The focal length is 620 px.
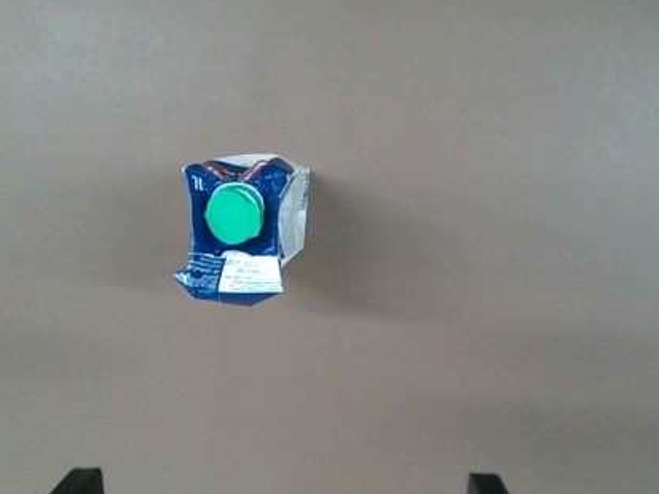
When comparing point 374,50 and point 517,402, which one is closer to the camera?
point 374,50

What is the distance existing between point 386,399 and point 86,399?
10.88 inches

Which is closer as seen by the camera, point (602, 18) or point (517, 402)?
point (602, 18)

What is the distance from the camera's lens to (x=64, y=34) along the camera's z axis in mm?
524

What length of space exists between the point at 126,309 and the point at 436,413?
295mm

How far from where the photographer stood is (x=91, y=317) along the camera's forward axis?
1.822ft

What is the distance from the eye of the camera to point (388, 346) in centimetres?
55.0

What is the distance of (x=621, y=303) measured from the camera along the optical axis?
1.763 ft

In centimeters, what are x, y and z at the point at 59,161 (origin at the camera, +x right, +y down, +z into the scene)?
(-23.4, -7.4, 53.8)

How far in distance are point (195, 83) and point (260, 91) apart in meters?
0.06

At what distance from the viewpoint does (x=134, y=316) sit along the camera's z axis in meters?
0.55

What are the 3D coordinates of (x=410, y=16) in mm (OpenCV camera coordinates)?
(67, -190, 513)

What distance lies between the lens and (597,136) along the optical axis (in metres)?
0.52

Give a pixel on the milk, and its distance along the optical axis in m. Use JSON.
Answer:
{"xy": [238, 235], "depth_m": 0.339}

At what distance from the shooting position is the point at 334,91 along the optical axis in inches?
20.56

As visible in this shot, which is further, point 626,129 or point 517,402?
point 517,402

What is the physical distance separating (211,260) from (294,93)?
0.23 m

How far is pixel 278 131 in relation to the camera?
52.8 cm
